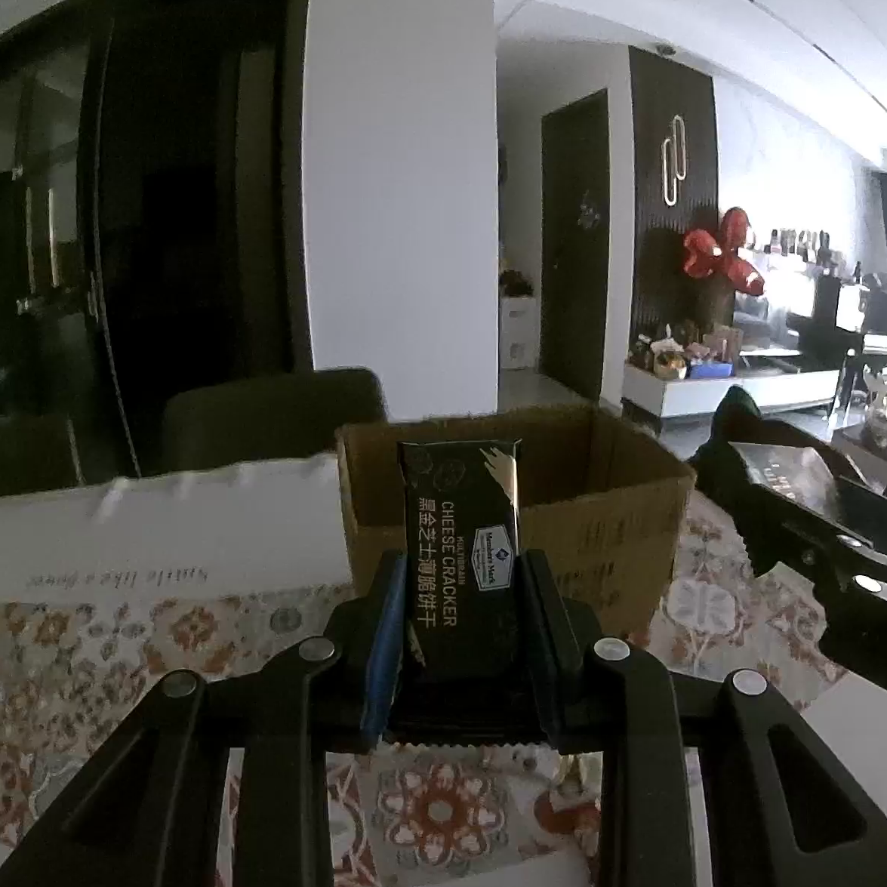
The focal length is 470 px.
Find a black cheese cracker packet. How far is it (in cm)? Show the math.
Pixel: (461, 485)
Endpoints: (407, 562), (516, 559)
Apparent size = √((516 − 407)² + (562 − 559)²) = 109 px
Real size ≈ 2.8 cm
Distance = focal length × real size / apparent size = 470 × 2.8 / 109 = 12.1 cm
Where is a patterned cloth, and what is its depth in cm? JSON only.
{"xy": [466, 816], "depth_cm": 21.1}
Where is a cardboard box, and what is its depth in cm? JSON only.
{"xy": [604, 496], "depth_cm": 26.8}
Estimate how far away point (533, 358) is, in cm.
368.9
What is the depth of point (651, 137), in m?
2.013
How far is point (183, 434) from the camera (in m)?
0.623
